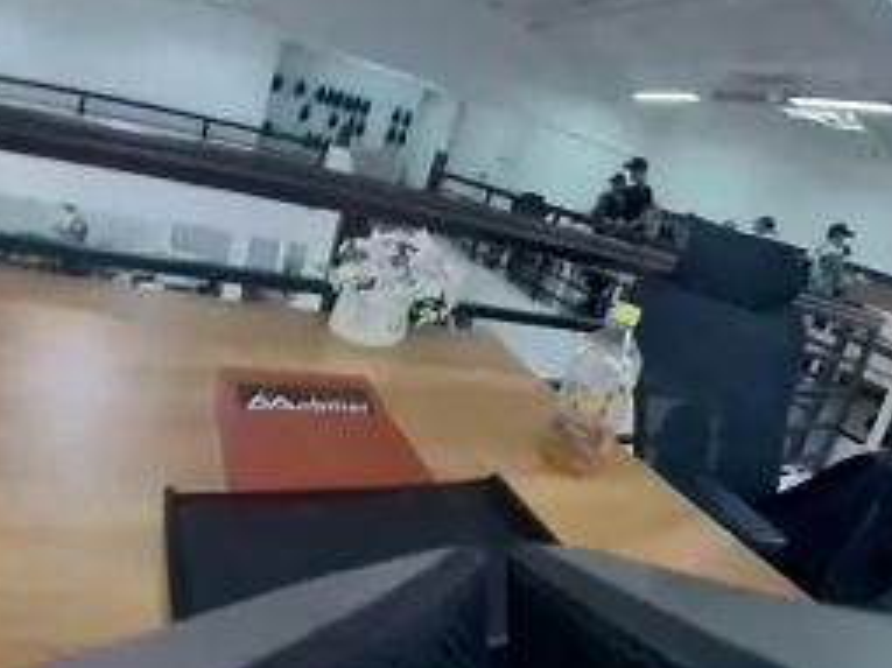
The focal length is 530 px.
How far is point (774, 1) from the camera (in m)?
4.05
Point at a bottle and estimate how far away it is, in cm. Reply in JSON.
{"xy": [603, 372], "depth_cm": 57.9}
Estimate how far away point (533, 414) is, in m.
0.75
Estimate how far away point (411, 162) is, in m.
7.04
